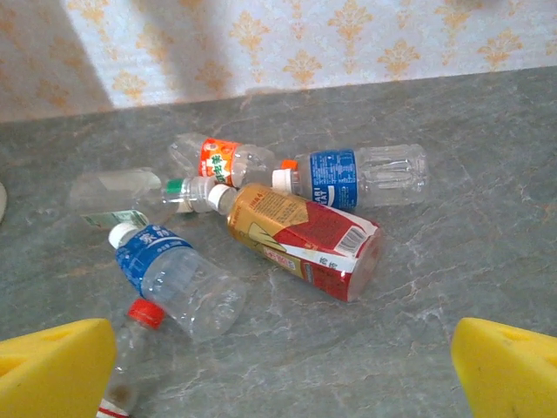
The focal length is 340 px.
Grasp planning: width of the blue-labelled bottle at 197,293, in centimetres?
Approximately 5.7 centimetres.
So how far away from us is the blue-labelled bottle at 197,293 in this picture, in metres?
The camera is 0.277 metres from the blue-labelled bottle at 197,293.
